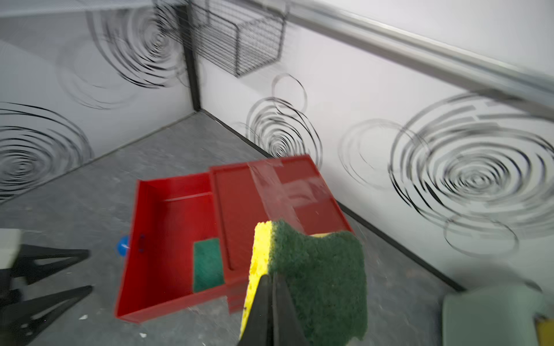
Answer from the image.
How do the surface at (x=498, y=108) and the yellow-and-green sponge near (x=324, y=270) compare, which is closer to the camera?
The yellow-and-green sponge near (x=324, y=270) sits closer.

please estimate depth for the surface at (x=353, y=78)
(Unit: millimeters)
The camera is 456mm from the surface at (x=353, y=78).

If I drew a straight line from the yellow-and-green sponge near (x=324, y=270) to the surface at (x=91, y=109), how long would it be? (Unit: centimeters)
Best guess: 77.1cm.

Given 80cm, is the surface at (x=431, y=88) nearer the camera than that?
yes

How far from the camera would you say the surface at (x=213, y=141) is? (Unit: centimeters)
71.7cm, roughly.

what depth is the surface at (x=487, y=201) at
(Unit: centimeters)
41.9cm, roughly.

